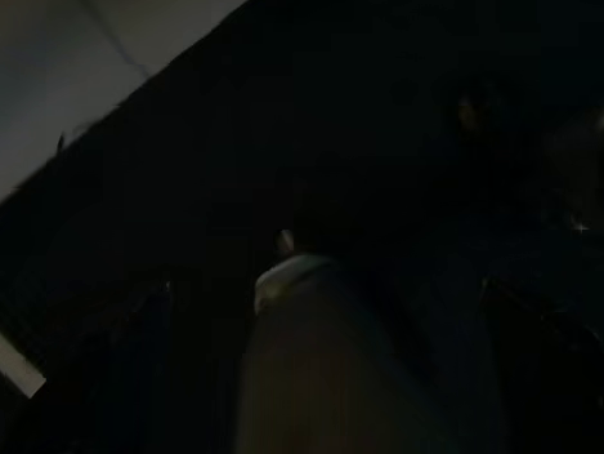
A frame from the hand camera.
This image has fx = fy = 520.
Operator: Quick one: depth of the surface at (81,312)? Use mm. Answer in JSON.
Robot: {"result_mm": 533}
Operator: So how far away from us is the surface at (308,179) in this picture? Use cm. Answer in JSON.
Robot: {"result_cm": 52.1}
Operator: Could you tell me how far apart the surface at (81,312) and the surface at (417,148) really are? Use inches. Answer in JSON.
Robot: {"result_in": 15.2}
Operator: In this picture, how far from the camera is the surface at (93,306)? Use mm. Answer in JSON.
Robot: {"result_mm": 533}
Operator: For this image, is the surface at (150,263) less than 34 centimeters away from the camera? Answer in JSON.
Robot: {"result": false}
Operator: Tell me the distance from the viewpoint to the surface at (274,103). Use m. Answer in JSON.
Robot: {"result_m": 0.500}
